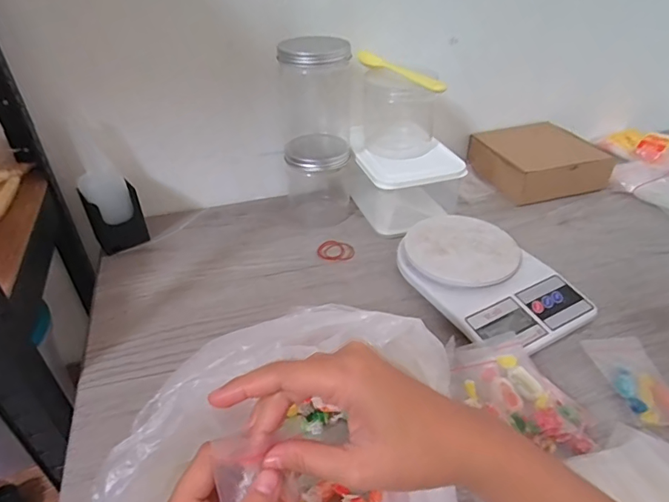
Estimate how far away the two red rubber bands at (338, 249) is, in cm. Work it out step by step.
Endpoints: (317, 247), (354, 254)
Actual span ≈ 4.9 cm
Span in pixels = √((354 - 317)² + (254 - 247)²) = 38 px
Focal length ≈ 460 px
Distance from the camera = focal length · actual span / span in pixels = 460 · 4.9 / 38 = 59.3 cm
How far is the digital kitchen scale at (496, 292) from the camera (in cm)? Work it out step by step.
Endpoints: (415, 224), (554, 341)
Actual span ≈ 21.1 cm
Span in pixels = √((554 - 415)² + (341 - 224)²) = 182 px
Distance from the camera = focal length · actual span / span in pixels = 460 · 21.1 / 182 = 53.3 cm
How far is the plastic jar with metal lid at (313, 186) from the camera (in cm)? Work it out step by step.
Endpoints: (317, 133), (317, 227)
Actual span ≈ 13.3 cm
Span in pixels = 227 - 133 = 94 px
Distance from the camera = focal length · actual span / span in pixels = 460 · 13.3 / 94 = 65.1 cm
